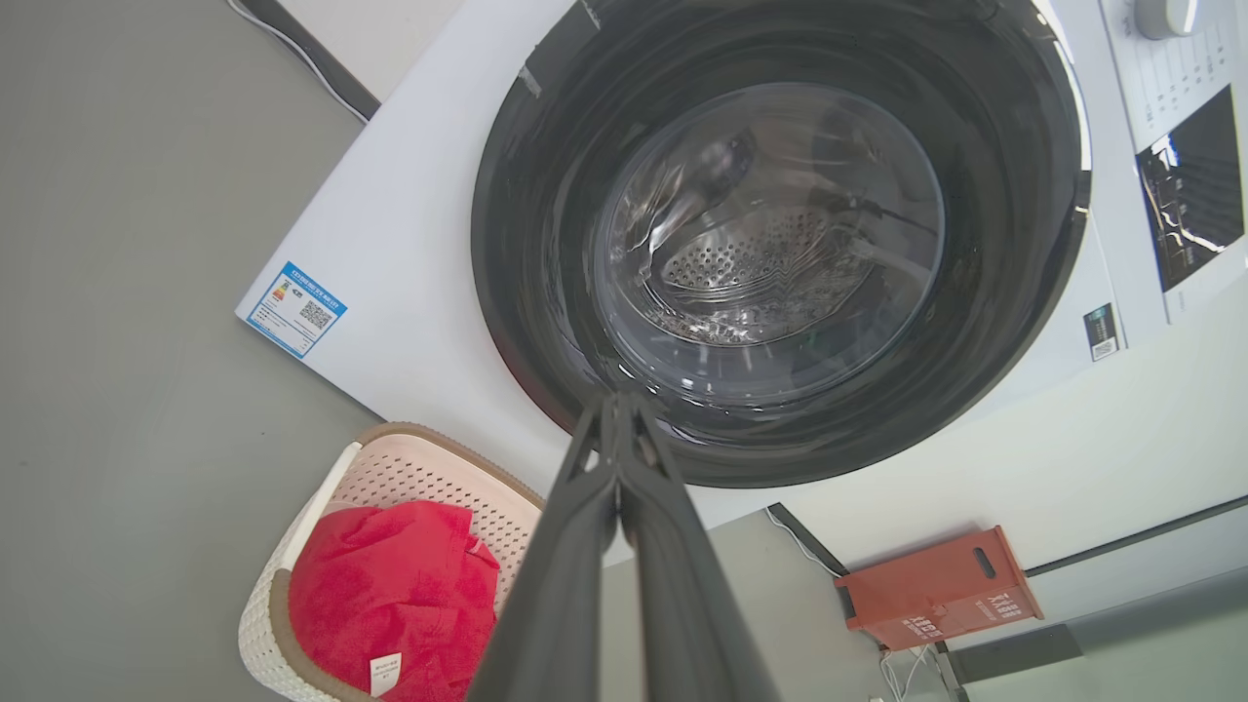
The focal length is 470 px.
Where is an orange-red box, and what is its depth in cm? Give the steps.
Location: (937, 584)
Opposite edges: (846, 623), (1022, 571)
Size in pixels = √((1022 − 846)² + (623 − 571)²) = 184 px
True size ≈ 47.8 cm
Depth = focal length × true size / size in pixels = 470 × 47.8 / 184 = 122.1 cm
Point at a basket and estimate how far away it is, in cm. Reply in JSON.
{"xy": [410, 473], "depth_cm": 46.9}
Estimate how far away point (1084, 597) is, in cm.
147.9
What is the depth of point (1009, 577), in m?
1.203
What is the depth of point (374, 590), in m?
0.389
